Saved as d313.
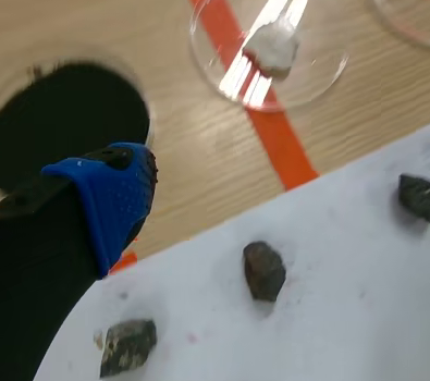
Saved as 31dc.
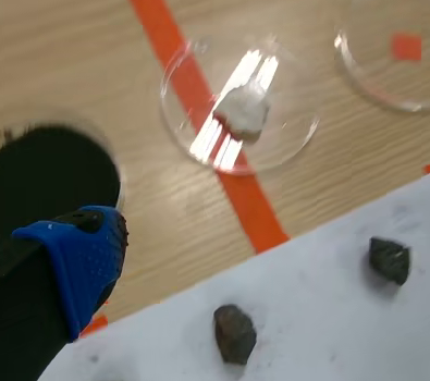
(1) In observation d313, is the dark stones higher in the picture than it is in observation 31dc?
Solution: Yes
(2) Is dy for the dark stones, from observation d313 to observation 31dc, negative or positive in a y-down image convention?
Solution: Positive
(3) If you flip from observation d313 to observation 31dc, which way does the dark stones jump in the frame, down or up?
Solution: Down
